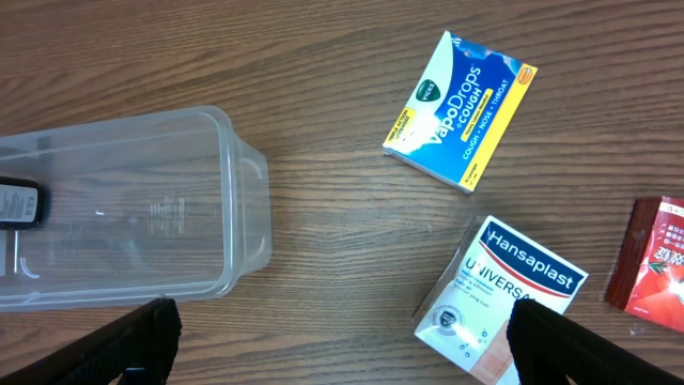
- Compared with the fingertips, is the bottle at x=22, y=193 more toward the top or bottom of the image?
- top
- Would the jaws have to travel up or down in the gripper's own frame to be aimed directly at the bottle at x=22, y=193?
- down
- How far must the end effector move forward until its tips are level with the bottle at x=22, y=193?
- about 24.6 centimetres
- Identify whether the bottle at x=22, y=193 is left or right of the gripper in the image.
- left
